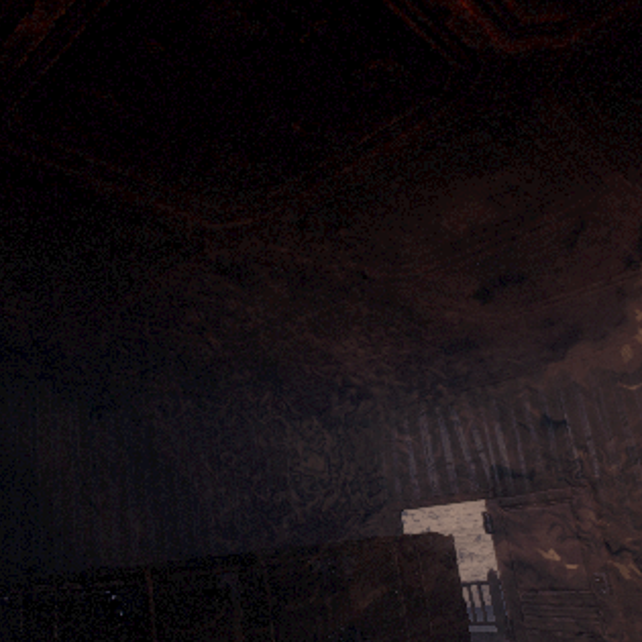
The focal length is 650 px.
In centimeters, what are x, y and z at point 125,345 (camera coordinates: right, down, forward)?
(-194, 25, 626)

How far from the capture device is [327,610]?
5154mm

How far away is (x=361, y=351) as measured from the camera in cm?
773

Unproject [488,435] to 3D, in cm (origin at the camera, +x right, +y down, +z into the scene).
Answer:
(231, 164, 949)

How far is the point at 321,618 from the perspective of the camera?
510 cm

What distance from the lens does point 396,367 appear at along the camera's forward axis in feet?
28.6

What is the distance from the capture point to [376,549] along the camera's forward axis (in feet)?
19.4

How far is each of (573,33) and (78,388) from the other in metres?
5.32

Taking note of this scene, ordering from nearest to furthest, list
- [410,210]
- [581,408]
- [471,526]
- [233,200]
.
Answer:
[233,200]
[410,210]
[581,408]
[471,526]

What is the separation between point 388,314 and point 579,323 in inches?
103

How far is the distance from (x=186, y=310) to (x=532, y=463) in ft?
18.4

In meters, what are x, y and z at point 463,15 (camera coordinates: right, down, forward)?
(0.58, -1.27, 2.97)

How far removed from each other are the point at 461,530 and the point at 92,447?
58.7 feet

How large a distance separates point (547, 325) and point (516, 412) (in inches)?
76.4

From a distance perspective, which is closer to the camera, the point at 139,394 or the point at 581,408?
the point at 139,394

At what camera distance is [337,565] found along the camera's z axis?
18.0 ft

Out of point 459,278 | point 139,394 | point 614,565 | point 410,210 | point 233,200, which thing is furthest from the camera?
point 614,565

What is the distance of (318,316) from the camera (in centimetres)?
634

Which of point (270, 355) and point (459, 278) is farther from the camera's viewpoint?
point (270, 355)

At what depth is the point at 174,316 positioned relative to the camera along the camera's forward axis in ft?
18.8

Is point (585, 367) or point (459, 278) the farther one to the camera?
point (585, 367)

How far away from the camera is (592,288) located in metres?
6.77

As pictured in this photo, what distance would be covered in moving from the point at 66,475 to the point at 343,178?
4.12 meters
